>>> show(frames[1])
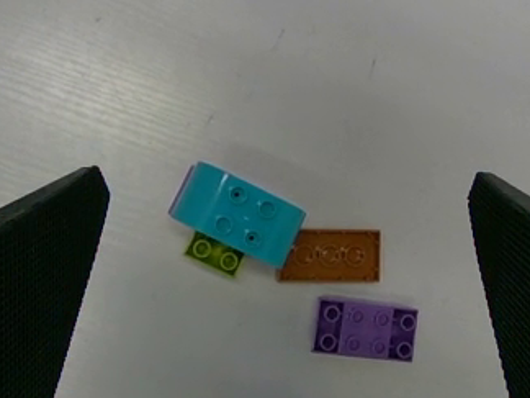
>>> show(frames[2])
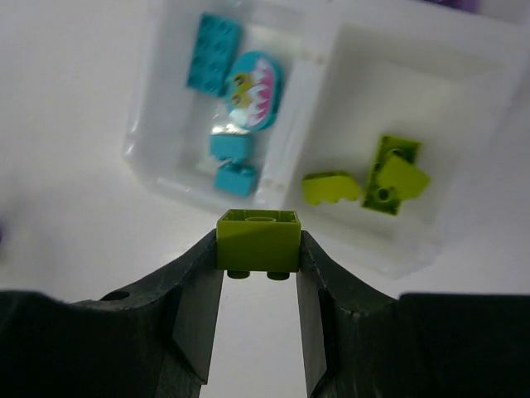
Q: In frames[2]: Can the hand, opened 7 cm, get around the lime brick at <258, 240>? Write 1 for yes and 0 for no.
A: 1
